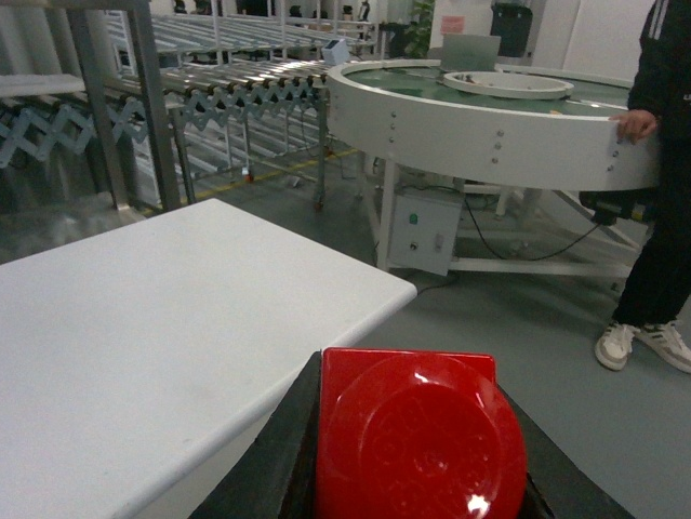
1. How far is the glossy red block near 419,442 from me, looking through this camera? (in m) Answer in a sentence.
In camera coordinates, the glossy red block near 419,442 has a depth of 0.062 m.
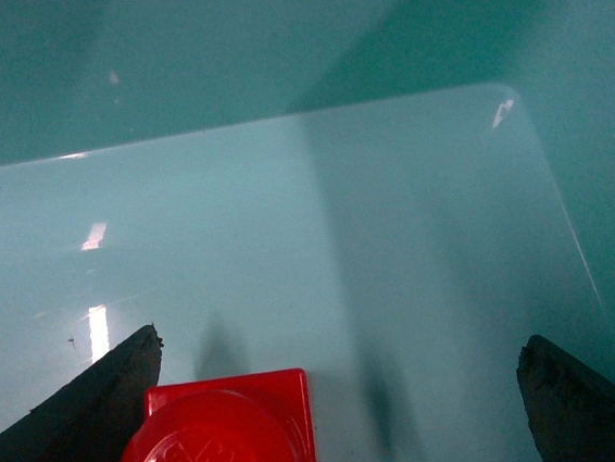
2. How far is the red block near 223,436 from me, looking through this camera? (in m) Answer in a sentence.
In camera coordinates, the red block near 223,436 has a depth of 0.064 m.
